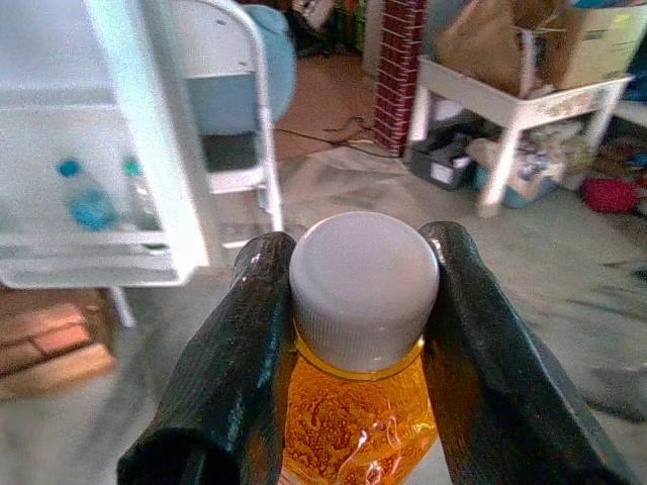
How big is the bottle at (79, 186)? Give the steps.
Real span ≈ 12.6 cm
Edge pixels: (66, 160), (101, 229)
Apparent span = sqrt((101 - 66)^2 + (229 - 160)^2) = 77 px
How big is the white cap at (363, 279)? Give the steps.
Real span ≈ 3.3 cm
Edge pixels: (363, 212), (363, 372)
Apparent span = 372 - 212 = 160 px
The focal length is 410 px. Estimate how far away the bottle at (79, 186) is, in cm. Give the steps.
Distance from the camera = focal length * real span / apparent span = 410 * 12.6 / 77 = 67.1 cm
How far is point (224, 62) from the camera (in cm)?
76.4
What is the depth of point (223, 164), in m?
0.877
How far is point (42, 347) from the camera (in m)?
0.883
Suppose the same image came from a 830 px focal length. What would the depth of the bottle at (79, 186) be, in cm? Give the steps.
Distance from the camera = focal length * real span / apparent span = 830 * 12.6 / 77 = 135.8 cm
